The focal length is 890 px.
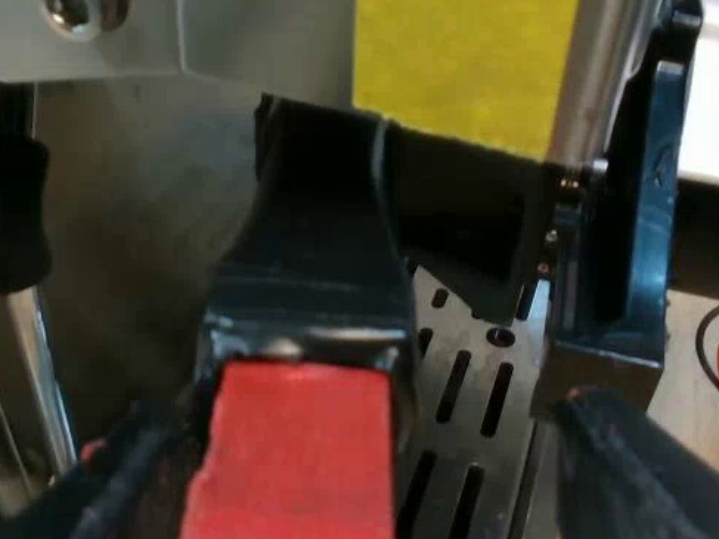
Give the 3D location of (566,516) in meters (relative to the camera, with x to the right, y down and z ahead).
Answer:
(0.027, 0.032, 0.116)

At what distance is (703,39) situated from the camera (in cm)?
19.4

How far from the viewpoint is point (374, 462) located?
0.097 meters

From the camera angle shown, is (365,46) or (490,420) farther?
(490,420)

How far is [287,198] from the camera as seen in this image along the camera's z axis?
13.2 cm

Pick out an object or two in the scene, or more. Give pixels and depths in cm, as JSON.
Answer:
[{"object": "dark blue bracket", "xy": [641, 217], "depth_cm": 17.0}, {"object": "black slotted drip tray", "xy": [456, 402], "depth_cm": 30.6}, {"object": "handle", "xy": [309, 291], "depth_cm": 11.3}]

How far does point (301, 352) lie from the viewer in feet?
0.351

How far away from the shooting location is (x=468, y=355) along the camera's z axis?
12.86 inches

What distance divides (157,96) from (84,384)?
0.075 meters

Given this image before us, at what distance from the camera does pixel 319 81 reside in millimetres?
113

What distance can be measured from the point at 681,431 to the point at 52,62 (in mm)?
325

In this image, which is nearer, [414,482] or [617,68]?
[617,68]

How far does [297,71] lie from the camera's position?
11.4 cm

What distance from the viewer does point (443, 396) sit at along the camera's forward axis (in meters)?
0.309

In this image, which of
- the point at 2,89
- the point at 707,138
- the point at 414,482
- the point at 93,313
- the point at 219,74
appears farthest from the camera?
the point at 414,482

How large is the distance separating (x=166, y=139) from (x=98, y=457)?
148 millimetres

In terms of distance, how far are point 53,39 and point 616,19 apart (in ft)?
0.245

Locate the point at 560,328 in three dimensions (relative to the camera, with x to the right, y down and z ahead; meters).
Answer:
(0.036, 0.011, 0.163)
